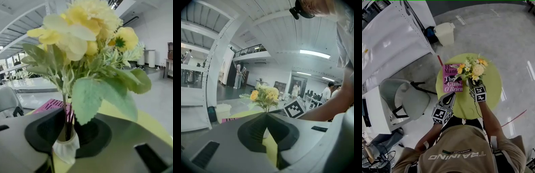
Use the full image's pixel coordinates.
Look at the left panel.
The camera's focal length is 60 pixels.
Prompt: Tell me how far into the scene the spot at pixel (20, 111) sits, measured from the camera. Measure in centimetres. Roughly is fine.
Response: Around 40 cm.

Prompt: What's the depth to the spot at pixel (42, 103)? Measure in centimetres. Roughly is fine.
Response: Around 122 cm.

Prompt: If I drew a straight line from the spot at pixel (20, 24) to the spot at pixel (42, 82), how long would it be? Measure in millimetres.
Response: Around 1272 mm.

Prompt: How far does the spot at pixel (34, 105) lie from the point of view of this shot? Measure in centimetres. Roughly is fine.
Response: Around 112 cm.

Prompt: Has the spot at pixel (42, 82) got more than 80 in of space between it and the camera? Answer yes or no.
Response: No.

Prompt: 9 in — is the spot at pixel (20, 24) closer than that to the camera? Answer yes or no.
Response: No.

